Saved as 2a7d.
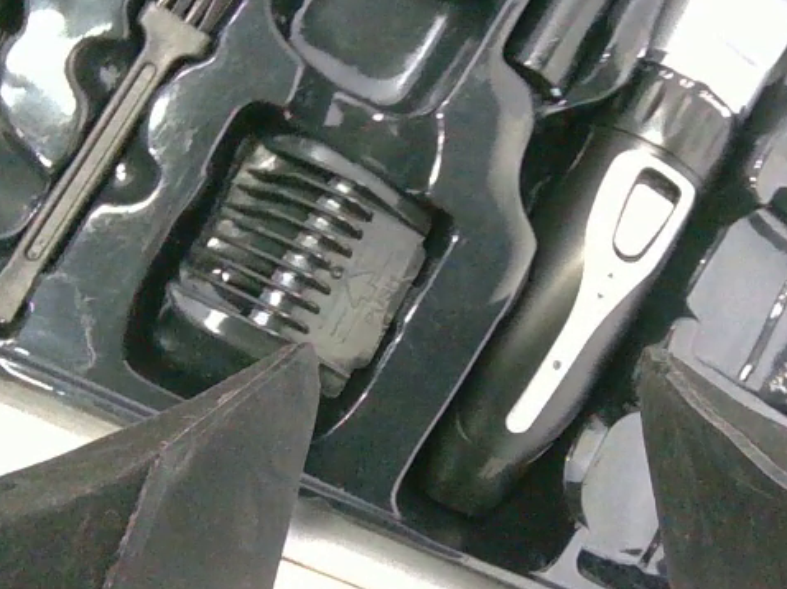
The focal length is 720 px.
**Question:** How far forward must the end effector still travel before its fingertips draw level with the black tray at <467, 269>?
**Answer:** 0.025 m

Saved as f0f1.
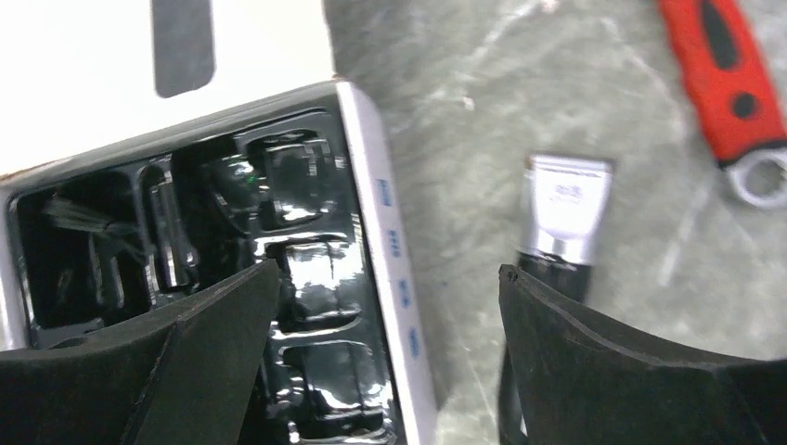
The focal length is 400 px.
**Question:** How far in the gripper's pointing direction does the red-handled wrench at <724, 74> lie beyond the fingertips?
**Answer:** 0.111 m

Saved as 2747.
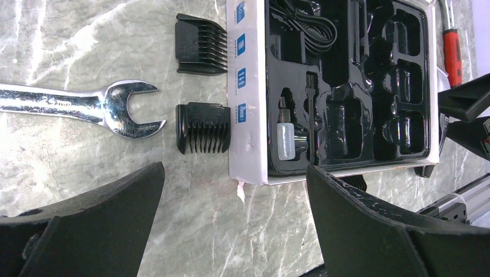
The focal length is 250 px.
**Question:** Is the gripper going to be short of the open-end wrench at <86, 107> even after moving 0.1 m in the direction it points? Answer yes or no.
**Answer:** no

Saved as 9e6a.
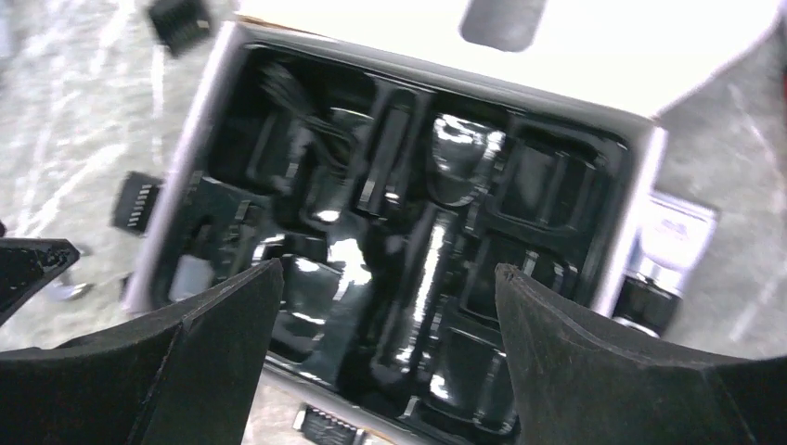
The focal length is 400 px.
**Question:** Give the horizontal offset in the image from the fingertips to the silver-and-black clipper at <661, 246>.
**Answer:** right by 0.150 m

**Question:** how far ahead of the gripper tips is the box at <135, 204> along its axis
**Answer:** 0.138 m

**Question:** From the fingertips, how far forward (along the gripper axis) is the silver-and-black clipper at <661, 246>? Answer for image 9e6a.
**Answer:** 0.051 m

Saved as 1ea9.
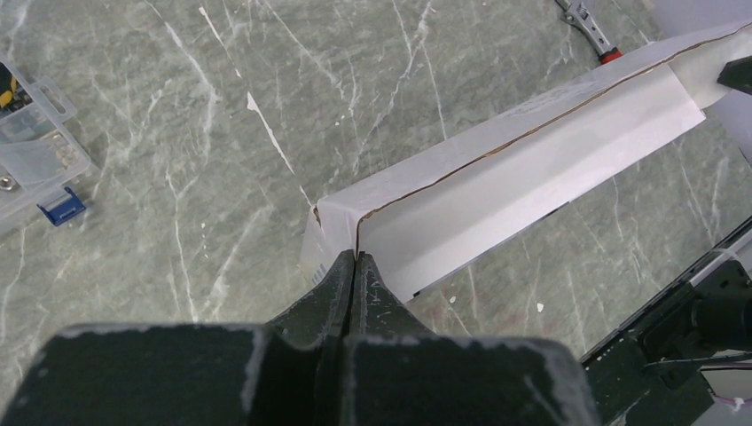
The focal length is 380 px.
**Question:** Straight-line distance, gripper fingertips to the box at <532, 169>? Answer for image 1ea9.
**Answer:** 0.118 m

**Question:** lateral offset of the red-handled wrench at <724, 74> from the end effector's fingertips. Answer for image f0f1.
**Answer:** right by 0.174 m

